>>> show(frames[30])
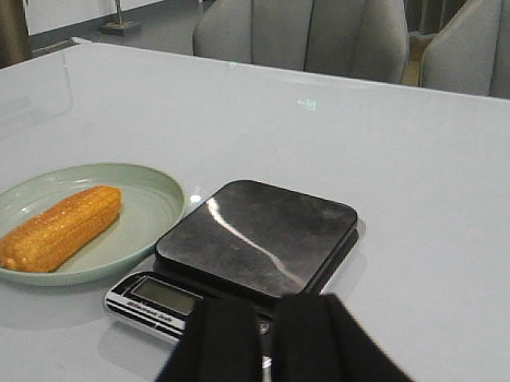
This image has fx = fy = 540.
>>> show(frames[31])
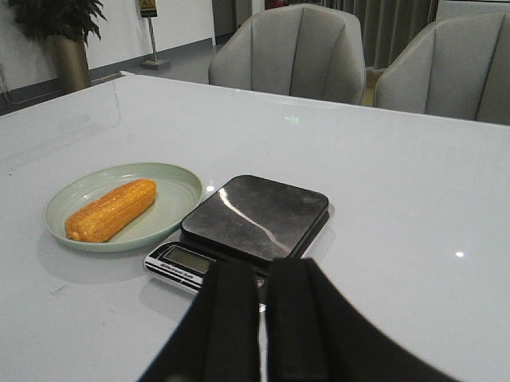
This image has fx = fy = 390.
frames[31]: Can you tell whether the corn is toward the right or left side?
Left.
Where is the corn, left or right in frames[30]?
Left.
